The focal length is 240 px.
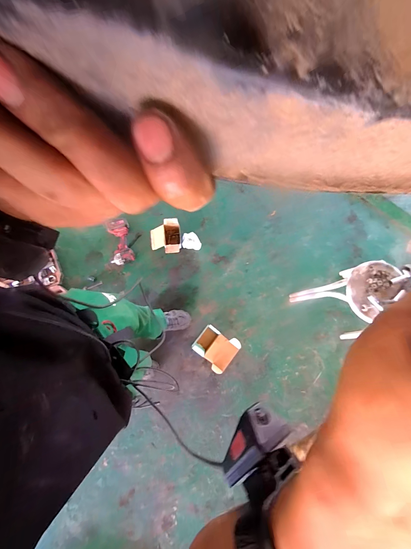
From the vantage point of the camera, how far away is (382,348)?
10.8 cm

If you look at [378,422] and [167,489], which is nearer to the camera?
[378,422]

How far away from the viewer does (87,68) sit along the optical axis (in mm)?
67

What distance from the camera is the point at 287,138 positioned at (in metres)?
0.086

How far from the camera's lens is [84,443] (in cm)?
30.6

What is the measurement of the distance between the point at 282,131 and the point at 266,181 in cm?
1.9

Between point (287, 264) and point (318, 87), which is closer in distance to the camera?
point (318, 87)

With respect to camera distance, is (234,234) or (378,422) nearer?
(378,422)

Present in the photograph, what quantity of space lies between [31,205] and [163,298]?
134.3 cm

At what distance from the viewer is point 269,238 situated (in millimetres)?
1504

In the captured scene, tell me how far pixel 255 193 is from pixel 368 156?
1.494 m

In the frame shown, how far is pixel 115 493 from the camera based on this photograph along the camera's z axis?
1179mm

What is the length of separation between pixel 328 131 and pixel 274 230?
4.933 ft

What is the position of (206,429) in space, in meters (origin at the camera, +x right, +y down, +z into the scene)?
(0.005, 0.826, 1.278)

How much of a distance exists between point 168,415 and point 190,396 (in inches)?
6.02

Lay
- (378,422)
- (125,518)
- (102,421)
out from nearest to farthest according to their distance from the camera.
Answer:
(378,422), (102,421), (125,518)

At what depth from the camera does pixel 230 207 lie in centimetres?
150.0

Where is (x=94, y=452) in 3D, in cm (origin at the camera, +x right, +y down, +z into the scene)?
(-14.6, 23.3, 31.5)

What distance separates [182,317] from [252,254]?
0.571 m

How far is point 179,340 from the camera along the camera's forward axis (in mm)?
1368

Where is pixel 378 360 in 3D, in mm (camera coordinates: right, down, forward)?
(78, 38, 107)

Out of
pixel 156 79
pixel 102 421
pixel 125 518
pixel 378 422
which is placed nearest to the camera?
pixel 156 79

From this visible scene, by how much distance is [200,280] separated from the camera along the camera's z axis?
56.79 inches
